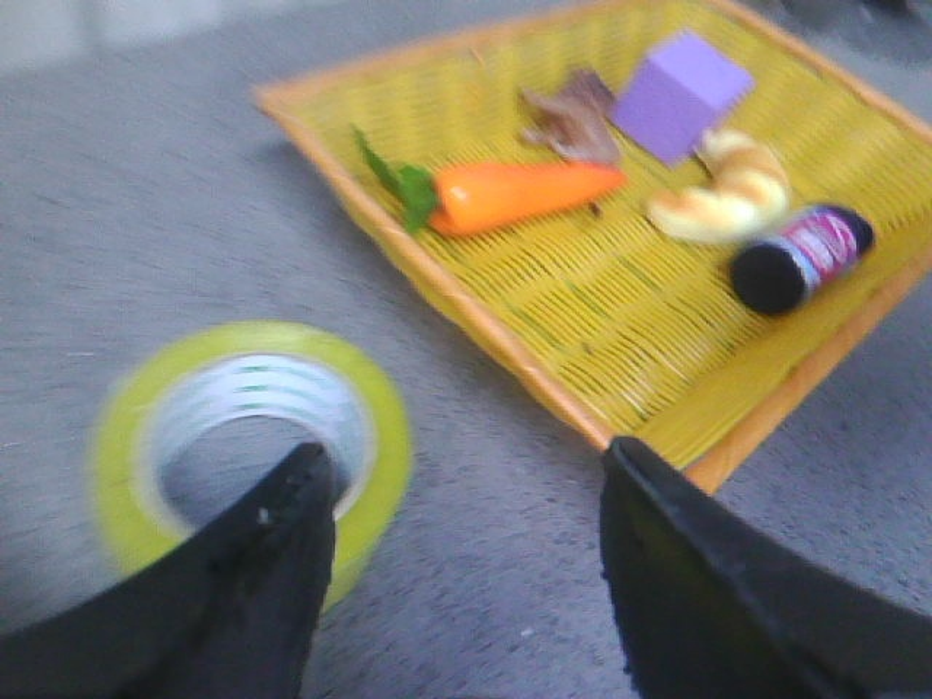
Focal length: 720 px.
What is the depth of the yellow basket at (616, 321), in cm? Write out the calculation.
Physical size ≈ 27.5 cm
Edge pixels: (473, 29), (839, 359)
Apparent size = √((839 - 473)² + (359 - 29)²) = 493 px
Distance = focal length × physical size / apparent size = 720 × 27.5 / 493 = 40.2 cm
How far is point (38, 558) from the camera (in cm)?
26.3
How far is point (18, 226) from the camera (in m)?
0.348
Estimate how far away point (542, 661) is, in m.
0.290
